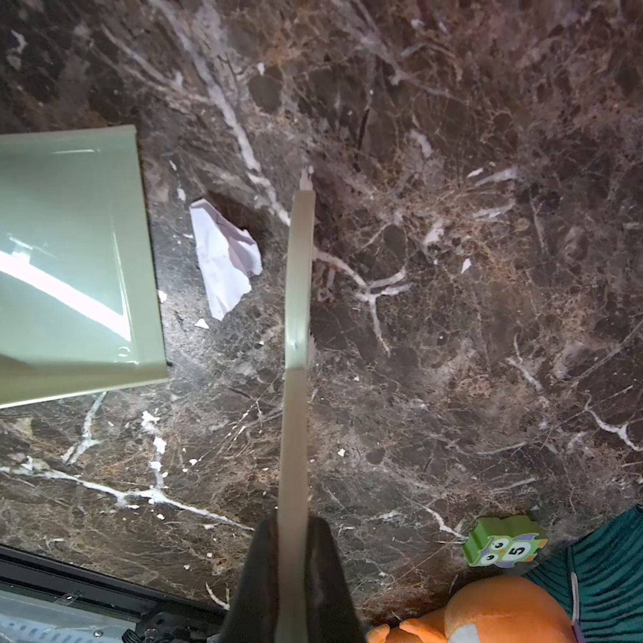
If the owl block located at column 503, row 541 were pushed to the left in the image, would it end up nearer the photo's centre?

yes

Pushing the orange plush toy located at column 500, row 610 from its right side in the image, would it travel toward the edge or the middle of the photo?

the middle

